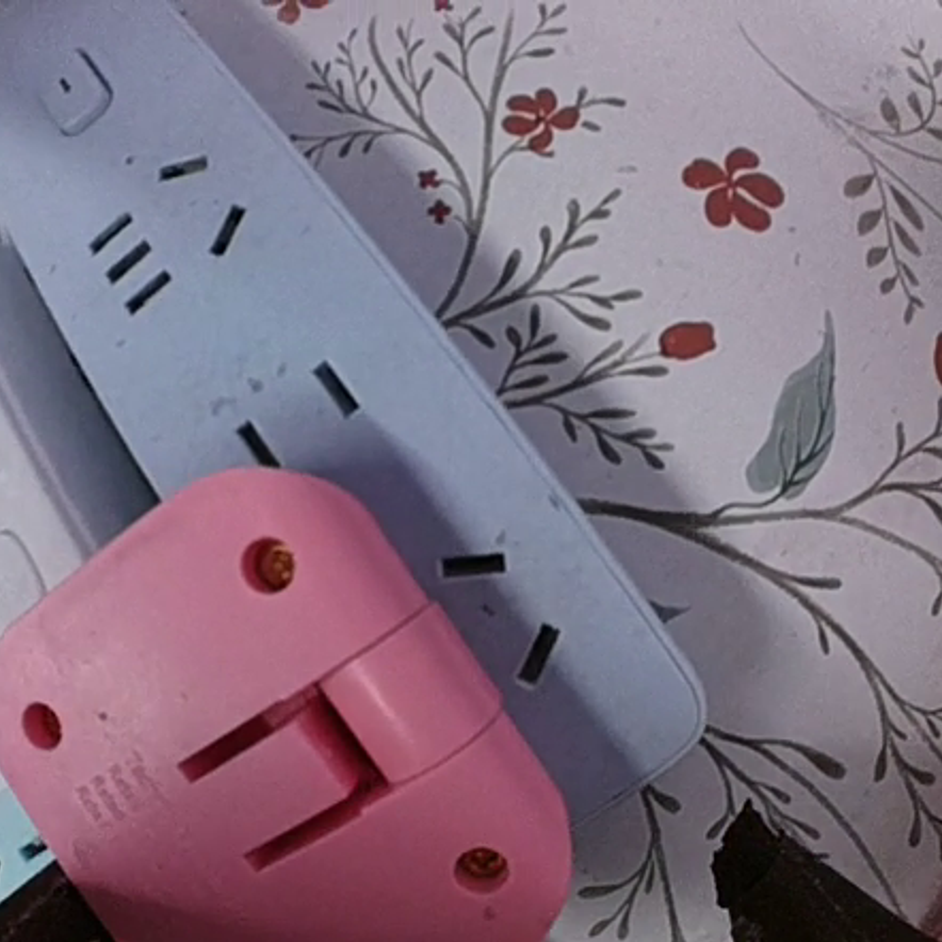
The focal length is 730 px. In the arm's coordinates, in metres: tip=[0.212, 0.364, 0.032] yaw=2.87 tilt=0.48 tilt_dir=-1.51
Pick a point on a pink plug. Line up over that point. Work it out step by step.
Pink plug: pixel (275, 746)
Where the gripper would land: (426, 878)
Error right in the picture ≈ -0.013 m
Error up in the picture ≈ 0.027 m
Picture right, in the arm's axes = (cos(yaw), sin(yaw)) = (cos(2.87), sin(2.87)) = (-0.963, 0.268)
Picture up, in the arm's axes = (-sin(yaw), cos(yaw)) = (-0.268, -0.963)
Move = error right × picture right + error up × picture up = -0.013 × (-0.963, 0.268) + 0.027 × (-0.268, -0.963) = (0.005, -0.029) m
New position = tip + move = (0.212, 0.364) + (0.005, -0.029) = (0.217, 0.335) m
Distance to move = √(0.005² + (-0.029)²) = 0.029 m
Lined up to begin with (within 0.02 m)? 0.029 ≥ 0.02, so no
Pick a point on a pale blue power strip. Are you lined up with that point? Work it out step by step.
Pale blue power strip: pixel (267, 320)
Where the gripper would land: (426, 878)
Error right in the picture ≈ -0.018 m
Error up in the picture ≈ 0.077 m
Picture right, in the arm's axes = (cos(yaw), sin(yaw)) = (cos(2.87), sin(2.87)) = (-0.963, 0.268)
Picture up, in the arm's axes = (-sin(yaw), cos(yaw)) = (-0.268, -0.963)
Move = error right × picture right + error up × picture up = -0.018 × (-0.963, 0.268) + 0.077 × (-0.268, -0.963) = (-0.003, -0.079) m
New position = tip + move = (0.212, 0.364) + (-0.003, -0.079) = (0.209, 0.285) m
Distance to move = √((-0.003)² + (-0.079)²) = 0.079 m
Lined up (within 0.02 m)? 0.079 ≥ 0.02, so no
